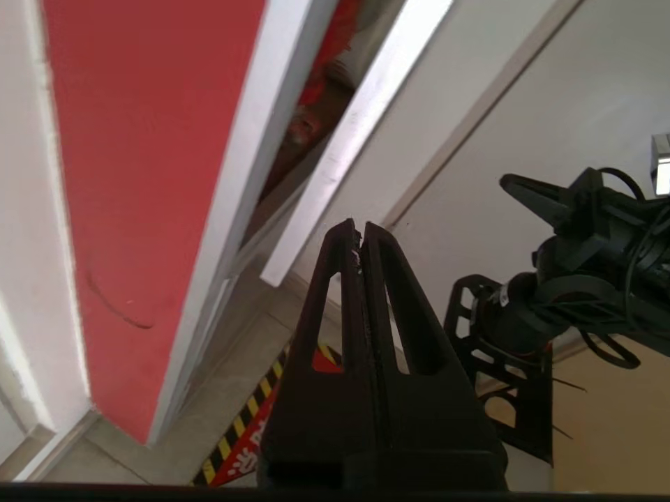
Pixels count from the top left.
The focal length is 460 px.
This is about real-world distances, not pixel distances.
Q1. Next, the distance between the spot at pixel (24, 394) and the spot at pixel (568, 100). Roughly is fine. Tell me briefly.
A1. It's about 1.07m.

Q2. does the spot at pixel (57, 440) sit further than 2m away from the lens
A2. no

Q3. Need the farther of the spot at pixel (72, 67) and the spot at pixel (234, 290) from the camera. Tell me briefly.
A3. The spot at pixel (234, 290) is deeper.

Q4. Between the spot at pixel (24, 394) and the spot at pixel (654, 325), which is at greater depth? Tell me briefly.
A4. I'd go with the spot at pixel (24, 394).

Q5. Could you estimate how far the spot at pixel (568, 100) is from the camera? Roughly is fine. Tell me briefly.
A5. The spot at pixel (568, 100) sits about 0.91m away.

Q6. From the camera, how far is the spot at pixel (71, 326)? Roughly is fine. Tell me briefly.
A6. The camera is 0.62m from the spot at pixel (71, 326).

